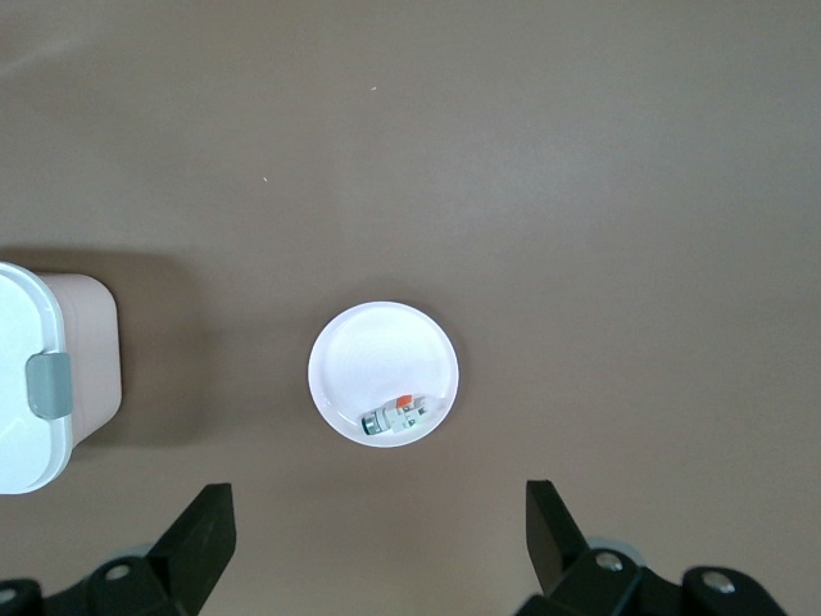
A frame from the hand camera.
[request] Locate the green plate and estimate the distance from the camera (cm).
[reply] Green plate not found.
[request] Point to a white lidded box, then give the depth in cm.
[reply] (40, 385), 47.8cm
